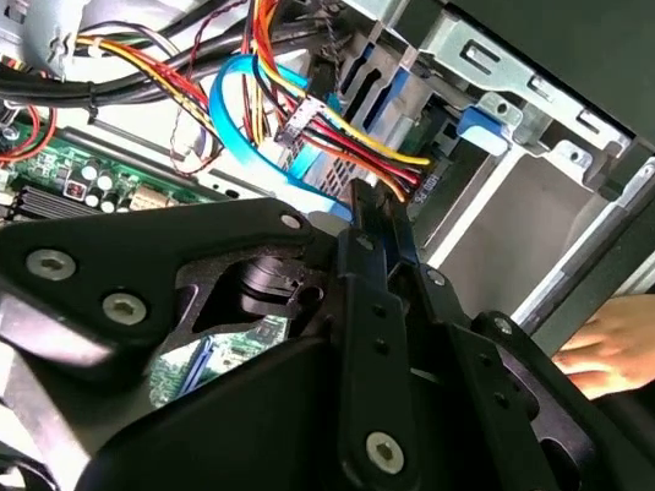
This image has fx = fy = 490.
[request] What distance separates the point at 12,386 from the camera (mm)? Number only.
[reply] 71
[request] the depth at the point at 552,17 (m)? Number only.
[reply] 0.126
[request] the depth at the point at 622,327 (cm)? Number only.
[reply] 41.8
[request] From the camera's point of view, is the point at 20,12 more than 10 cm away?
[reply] Yes.
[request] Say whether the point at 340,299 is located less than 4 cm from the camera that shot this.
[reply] No.
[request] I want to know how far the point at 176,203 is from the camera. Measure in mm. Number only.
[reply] 304
